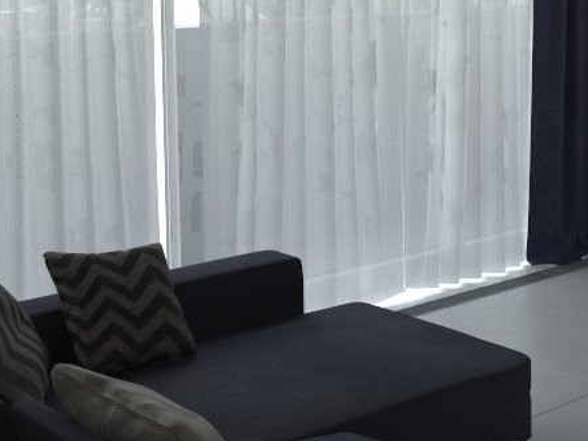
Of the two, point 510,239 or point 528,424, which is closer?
point 528,424

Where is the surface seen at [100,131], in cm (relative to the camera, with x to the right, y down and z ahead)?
(-73, -33, 440)

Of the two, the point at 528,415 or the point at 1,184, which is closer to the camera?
the point at 528,415

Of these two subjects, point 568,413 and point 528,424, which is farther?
point 568,413

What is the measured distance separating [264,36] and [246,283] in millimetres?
1177

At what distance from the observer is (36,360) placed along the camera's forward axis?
3.18 metres

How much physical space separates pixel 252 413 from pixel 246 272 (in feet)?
2.90

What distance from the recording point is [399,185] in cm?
538

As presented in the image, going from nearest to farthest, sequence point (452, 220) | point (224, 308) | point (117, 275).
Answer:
point (117, 275), point (224, 308), point (452, 220)

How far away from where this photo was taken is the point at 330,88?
4.98m

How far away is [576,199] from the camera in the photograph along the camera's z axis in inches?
245

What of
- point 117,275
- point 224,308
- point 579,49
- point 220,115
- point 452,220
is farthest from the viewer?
point 579,49

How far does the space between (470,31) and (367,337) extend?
215 centimetres

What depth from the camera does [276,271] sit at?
4.19m

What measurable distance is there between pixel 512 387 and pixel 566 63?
2745 millimetres

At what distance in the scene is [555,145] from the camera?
6.01 meters

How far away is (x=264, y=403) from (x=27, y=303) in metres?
0.84

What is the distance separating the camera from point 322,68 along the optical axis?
497cm

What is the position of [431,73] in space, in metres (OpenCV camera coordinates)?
(0.63, -0.66, 5.35)

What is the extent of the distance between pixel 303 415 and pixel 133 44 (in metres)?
1.73

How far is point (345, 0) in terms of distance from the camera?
5002 millimetres

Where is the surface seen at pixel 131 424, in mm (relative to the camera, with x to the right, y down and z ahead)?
(-315, 386, 2344)

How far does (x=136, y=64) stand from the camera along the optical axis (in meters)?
4.43
